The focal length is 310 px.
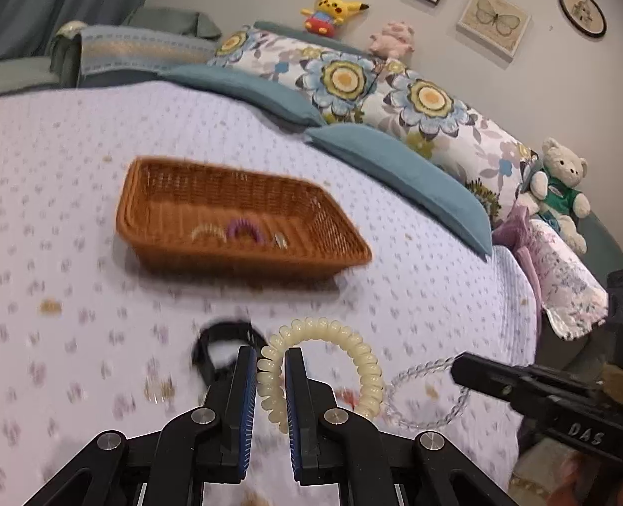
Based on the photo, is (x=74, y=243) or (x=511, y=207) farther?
(x=511, y=207)

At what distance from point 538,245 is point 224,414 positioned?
997 mm

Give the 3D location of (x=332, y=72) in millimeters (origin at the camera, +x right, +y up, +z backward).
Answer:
(99, 686, -1028)

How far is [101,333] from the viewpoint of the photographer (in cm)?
20.0

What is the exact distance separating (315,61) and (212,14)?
1.011m

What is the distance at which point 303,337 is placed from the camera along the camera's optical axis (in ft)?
0.432

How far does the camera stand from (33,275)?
0.649 ft

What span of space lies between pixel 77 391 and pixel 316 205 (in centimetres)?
40.0

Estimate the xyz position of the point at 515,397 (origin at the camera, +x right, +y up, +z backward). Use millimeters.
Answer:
(118, -76, -130)

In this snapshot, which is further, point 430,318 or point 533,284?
point 533,284

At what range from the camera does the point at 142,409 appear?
0.171 metres

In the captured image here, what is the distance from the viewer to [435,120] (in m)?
0.941

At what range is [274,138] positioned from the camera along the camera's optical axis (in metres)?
0.829

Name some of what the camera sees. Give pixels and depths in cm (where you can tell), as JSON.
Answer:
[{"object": "pale beaded ring", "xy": [208, 232]}, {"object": "rectangular brown wicker basket", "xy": [330, 244], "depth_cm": 43.1}, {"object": "black wristwatch", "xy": [212, 339], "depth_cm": 23.4}, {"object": "lilac flower-print quilted bedspread", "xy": [30, 214], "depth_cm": 24.8}, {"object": "purple coil hair tie", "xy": [246, 229]}, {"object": "cream spiral-coil bracelet", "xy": [360, 359]}]

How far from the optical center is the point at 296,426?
0.074 m

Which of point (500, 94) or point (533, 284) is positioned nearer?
point (533, 284)

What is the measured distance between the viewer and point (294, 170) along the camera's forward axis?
71.7 centimetres

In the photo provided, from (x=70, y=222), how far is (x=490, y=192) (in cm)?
110.7
